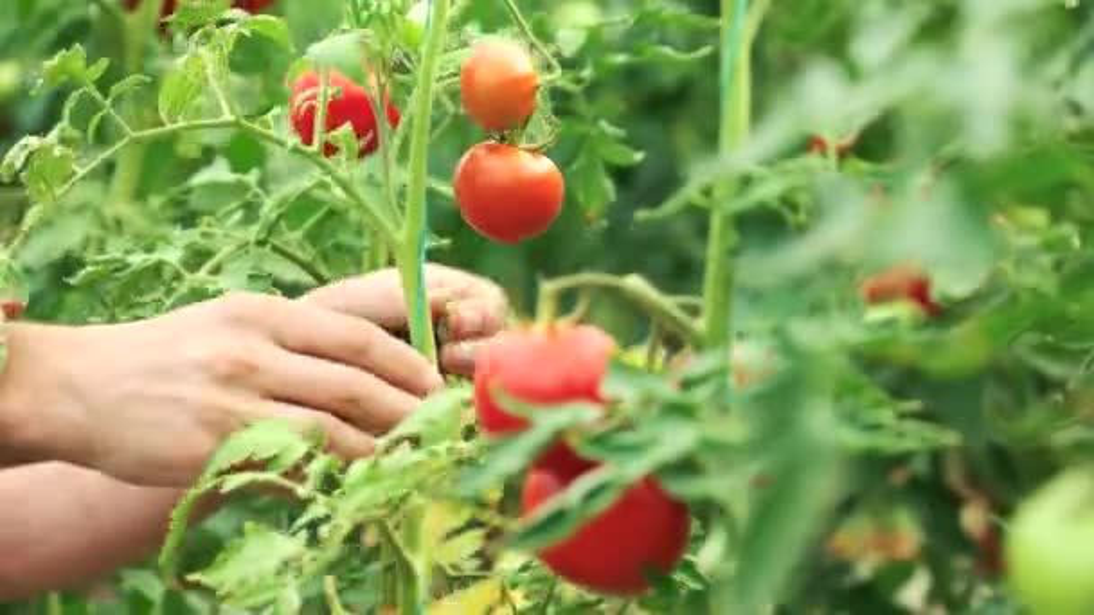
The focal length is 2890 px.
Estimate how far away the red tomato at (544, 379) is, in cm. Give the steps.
Opposite edges: (473, 373), (606, 372)
True size ≈ 5.0 cm
Size in pixels = √((606 - 473)² + (373 - 372)²) = 133 px
Depth = focal length × true size / size in pixels = 2890 × 5.0 / 133 = 108.6 cm
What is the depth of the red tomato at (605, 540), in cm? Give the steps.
Opposite edges: (522, 510), (686, 510)
True size ≈ 6.1 cm
Size in pixels = 686 - 522 = 164 px
Depth = focal length × true size / size in pixels = 2890 × 6.1 / 164 = 107.5 cm
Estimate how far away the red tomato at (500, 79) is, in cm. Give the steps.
Opposite edges: (499, 38), (499, 132)
True size ≈ 4.5 cm
Size in pixels = 132 - 38 = 94 px
Depth = focal length × true size / size in pixels = 2890 × 4.5 / 94 = 138.4 cm
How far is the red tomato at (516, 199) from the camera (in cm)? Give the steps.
Opposite edges: (453, 190), (564, 190)
True size ≈ 5.5 cm
Size in pixels = 564 - 453 = 111 px
Depth = focal length × true size / size in pixels = 2890 × 5.5 / 111 = 143.2 cm
